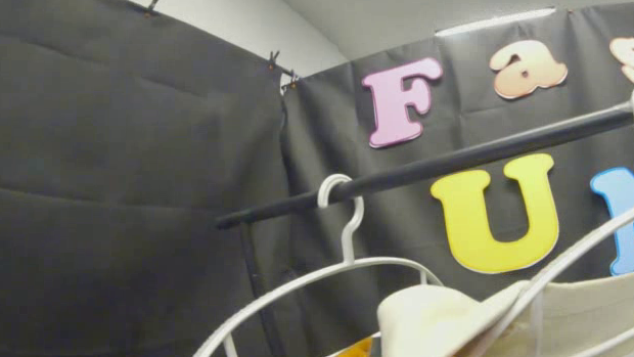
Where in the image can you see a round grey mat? I can't spot any round grey mat.
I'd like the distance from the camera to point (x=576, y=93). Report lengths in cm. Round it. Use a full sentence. Point (x=576, y=93) sits 69 cm from the camera.
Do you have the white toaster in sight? no
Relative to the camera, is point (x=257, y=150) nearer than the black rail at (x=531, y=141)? no
